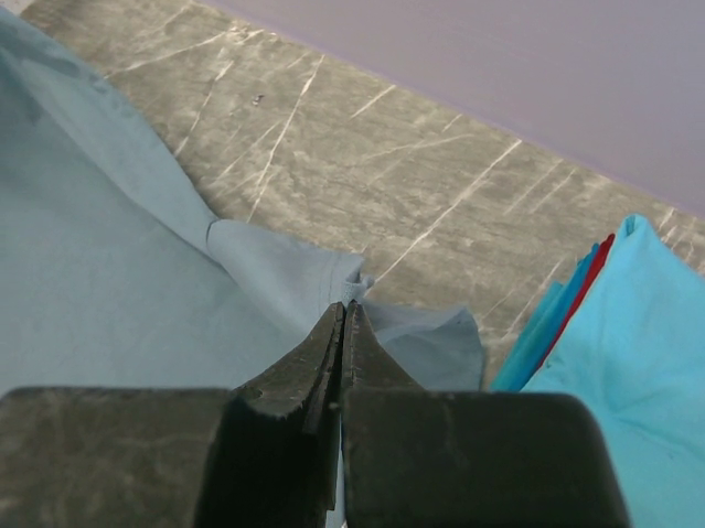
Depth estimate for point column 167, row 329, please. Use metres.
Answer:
0.401 m
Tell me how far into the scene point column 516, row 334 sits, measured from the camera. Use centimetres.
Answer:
38.4 cm
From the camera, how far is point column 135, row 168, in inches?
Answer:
17.0 in
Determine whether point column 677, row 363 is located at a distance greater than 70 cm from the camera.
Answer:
No
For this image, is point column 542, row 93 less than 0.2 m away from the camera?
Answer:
No
